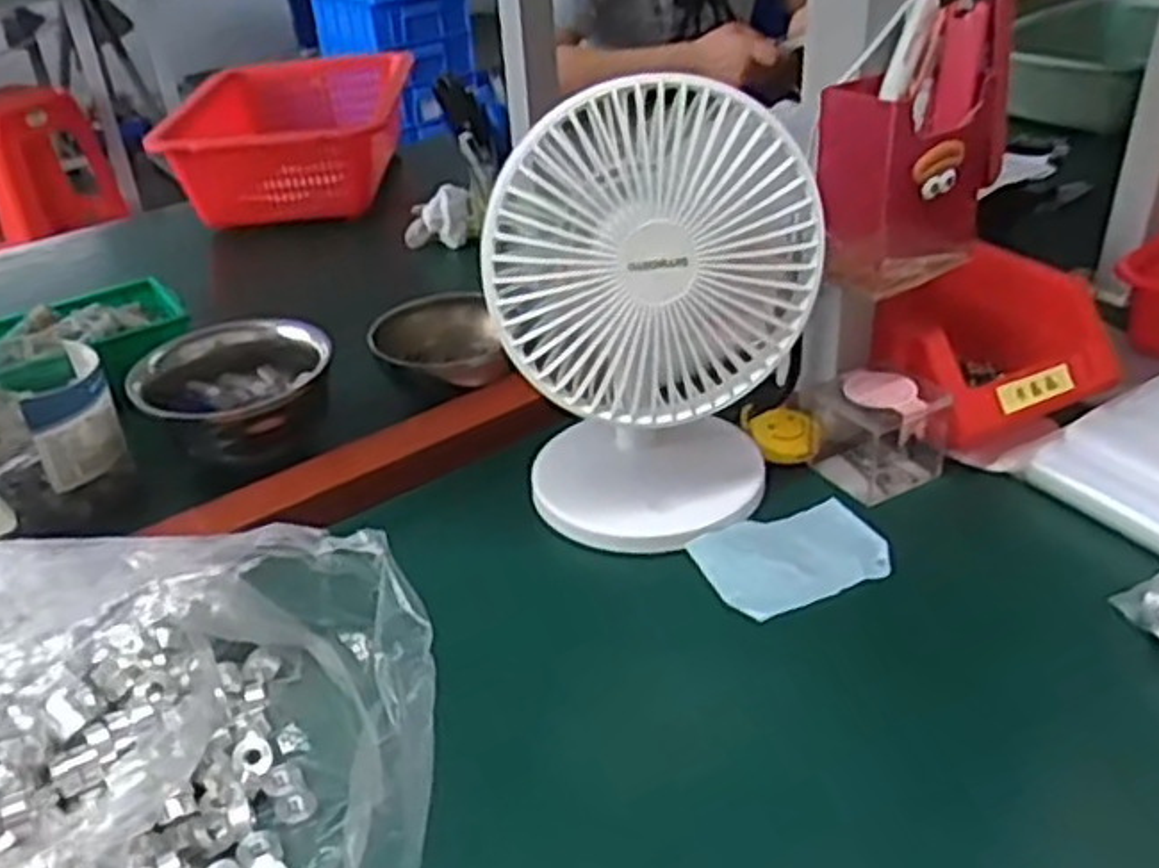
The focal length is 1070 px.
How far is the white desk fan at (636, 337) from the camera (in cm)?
56.2
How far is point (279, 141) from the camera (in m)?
1.07
